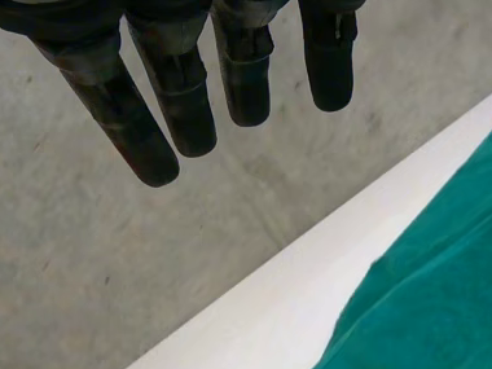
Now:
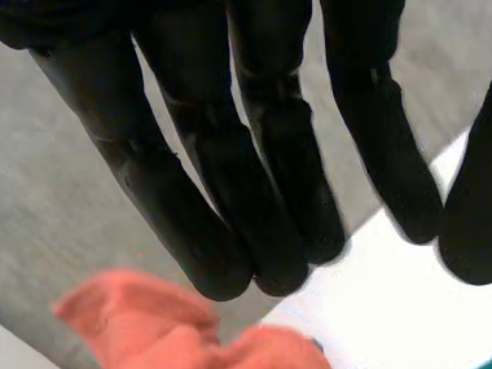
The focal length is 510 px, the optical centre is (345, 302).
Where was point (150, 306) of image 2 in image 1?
out of view
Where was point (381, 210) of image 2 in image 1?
[206, 309]
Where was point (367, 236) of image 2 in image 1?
[184, 335]
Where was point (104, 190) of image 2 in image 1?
out of view
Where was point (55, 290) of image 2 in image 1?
out of view
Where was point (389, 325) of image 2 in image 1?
out of view
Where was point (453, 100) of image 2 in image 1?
[286, 210]
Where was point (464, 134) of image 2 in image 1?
[295, 242]
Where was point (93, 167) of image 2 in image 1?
out of view
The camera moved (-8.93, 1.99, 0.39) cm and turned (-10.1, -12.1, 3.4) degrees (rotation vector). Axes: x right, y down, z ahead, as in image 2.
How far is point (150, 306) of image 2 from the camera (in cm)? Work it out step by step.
Match in image 1: out of view, so can't triangulate
Depth by eye ≈ 42.7 cm
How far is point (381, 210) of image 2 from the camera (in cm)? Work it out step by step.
Match in image 1: (206, 309)
Lens distortion: small
With the camera's turn undone = (206, 309) rotated by (10.1, 12.1, -3.4) degrees = (314, 224)
Parallax in x = 314 - 381 = -67 px
Pixels from centre = 314 - 345 = -31 px
Depth = (focal length × move right - pixels from centre × move ahead) / parallax = (510 × (-8.93) - (-31) × 0.39) / (-67) = (-4554.3 - (-12.09)) / (-67) = -4542.21 / (-67) = 67.8 cm
